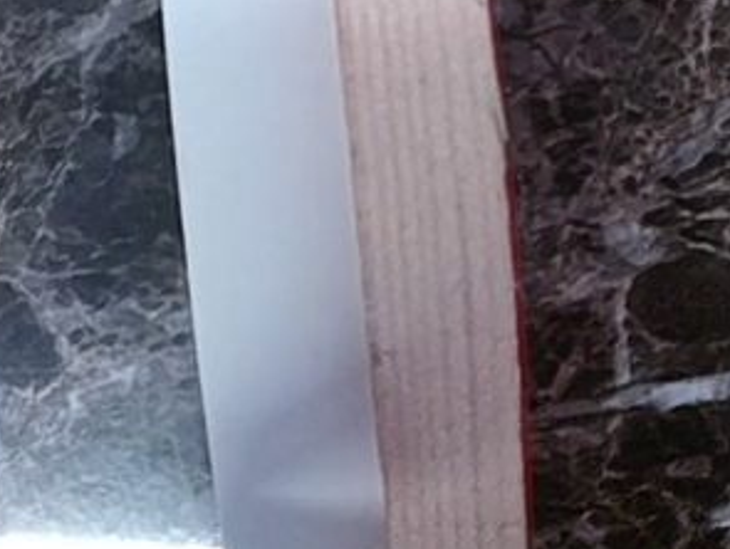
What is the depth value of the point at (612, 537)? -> 108 millimeters
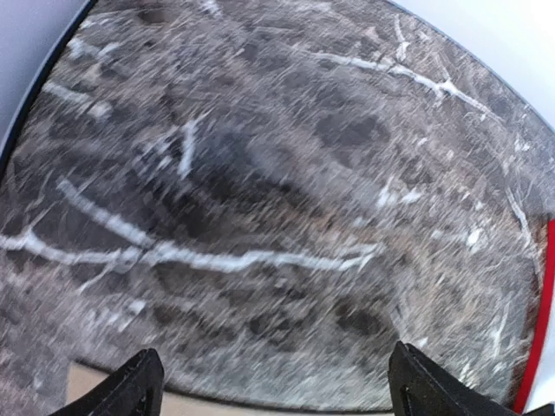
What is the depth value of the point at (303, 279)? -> 195 millimeters
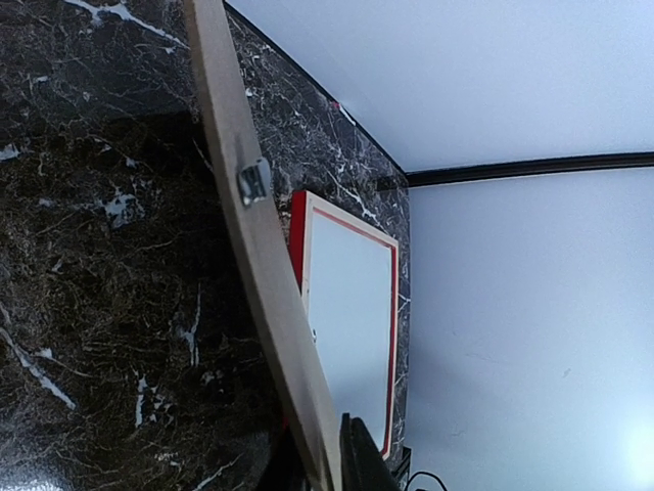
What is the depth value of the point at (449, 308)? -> 829 millimeters
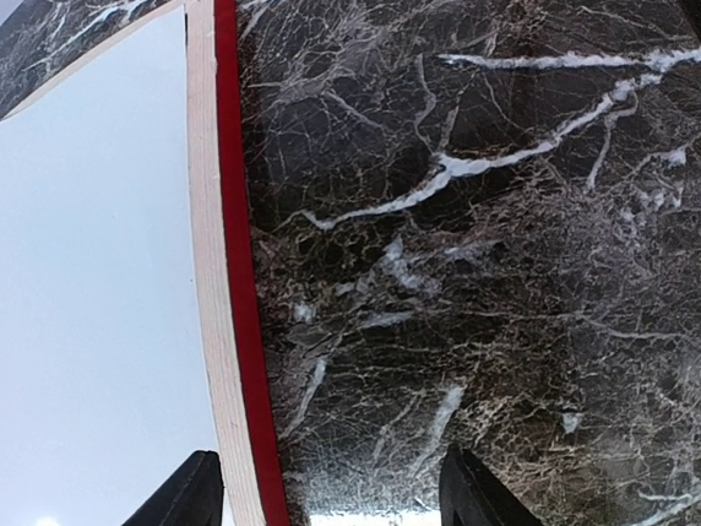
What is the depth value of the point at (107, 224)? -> 193 millimeters
